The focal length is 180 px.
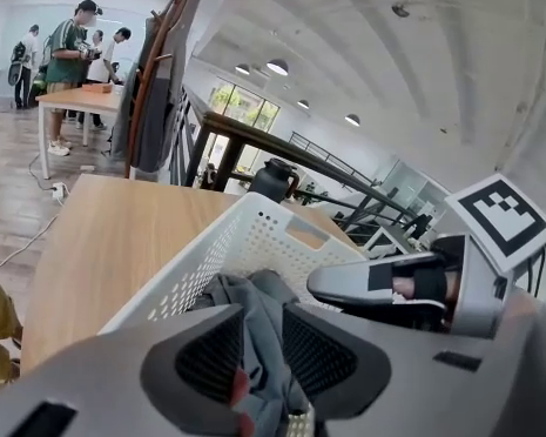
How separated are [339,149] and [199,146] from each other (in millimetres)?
6531

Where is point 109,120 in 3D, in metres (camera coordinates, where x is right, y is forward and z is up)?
(-2.627, 1.975, 1.611)

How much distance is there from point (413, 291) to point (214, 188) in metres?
0.84

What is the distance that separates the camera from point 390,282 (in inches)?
4.05

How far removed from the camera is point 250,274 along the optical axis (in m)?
0.35

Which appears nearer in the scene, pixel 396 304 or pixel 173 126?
pixel 396 304

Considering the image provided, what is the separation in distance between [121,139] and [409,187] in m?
7.40

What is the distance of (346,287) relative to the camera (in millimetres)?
123

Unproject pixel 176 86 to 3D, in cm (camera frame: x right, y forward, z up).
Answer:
(-46.0, 66.7, 64.8)

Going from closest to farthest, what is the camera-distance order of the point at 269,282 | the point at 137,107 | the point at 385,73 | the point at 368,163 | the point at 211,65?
the point at 269,282
the point at 137,107
the point at 385,73
the point at 211,65
the point at 368,163

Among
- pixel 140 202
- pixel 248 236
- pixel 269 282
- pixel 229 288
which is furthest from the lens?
pixel 140 202

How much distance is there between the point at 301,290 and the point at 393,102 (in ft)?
19.98

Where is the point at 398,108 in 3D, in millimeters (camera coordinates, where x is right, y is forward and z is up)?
(3708, 4087, 3185)

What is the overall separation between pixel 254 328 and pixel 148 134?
95.3cm

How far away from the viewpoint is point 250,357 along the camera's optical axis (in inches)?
6.42

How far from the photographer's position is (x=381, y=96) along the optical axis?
408.1 cm

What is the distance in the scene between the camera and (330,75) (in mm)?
4234

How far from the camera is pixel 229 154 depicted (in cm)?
73.6

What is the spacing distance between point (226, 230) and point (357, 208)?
163.4cm

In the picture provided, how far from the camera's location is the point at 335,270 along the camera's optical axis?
0.453 feet

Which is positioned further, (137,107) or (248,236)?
(137,107)

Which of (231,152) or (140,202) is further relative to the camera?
(231,152)

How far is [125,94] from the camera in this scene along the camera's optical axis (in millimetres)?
530
